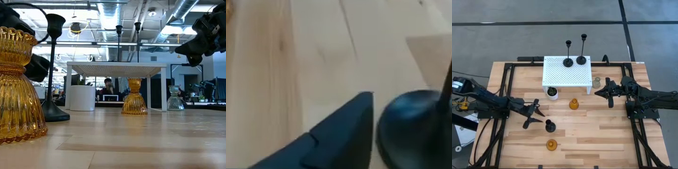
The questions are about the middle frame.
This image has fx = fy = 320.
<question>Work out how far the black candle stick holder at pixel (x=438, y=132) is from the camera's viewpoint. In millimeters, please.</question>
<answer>179 mm.</answer>
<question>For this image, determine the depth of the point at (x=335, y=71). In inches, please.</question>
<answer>9.5 in.</answer>
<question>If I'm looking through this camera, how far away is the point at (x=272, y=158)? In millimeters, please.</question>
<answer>69 mm.</answer>
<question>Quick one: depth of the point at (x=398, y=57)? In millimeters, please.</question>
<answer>251 mm.</answer>
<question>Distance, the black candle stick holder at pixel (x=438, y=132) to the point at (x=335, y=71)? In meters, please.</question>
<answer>0.093 m.</answer>
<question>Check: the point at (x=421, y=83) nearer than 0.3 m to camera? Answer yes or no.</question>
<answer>Yes.</answer>
